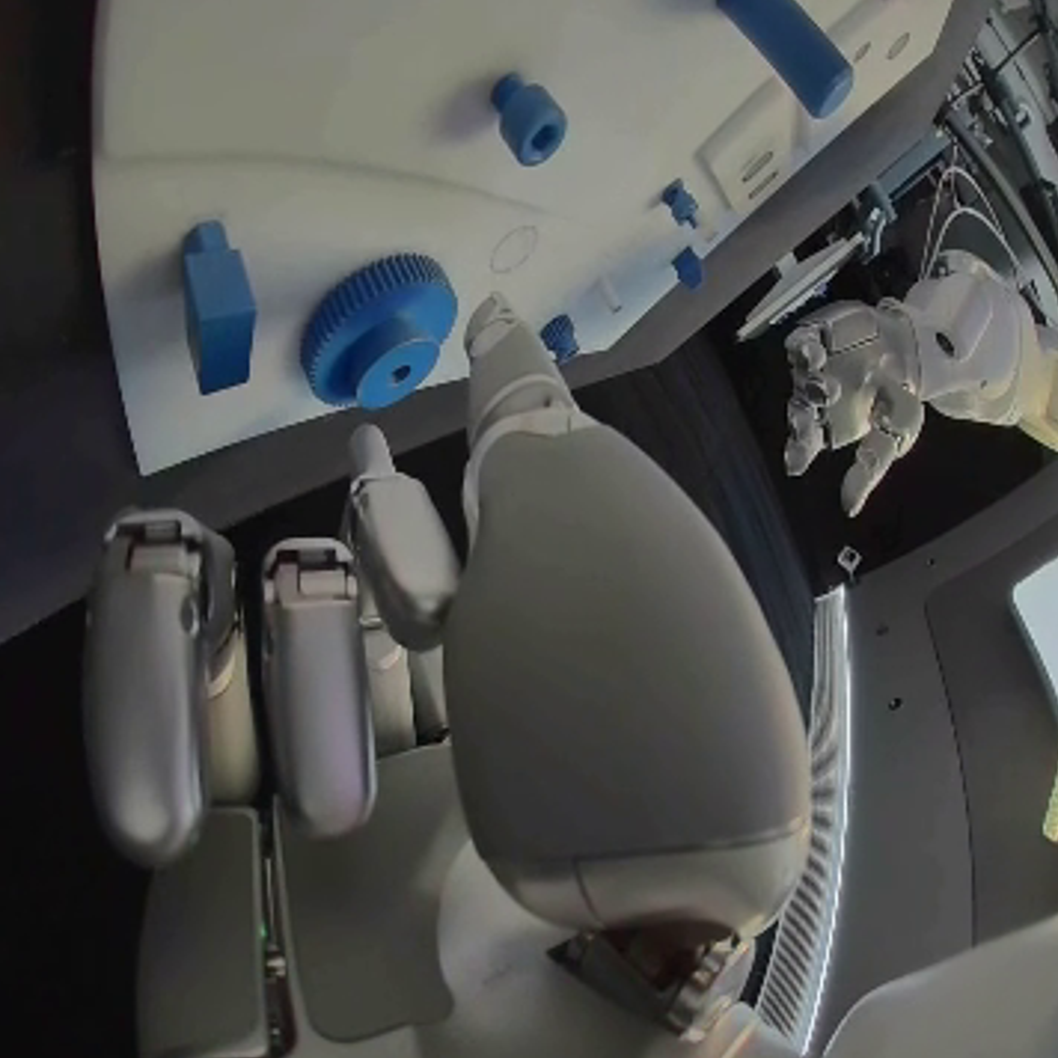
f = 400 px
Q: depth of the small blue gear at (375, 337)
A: Approximately 123 millimetres.
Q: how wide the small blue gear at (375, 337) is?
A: Approximately 56 millimetres.
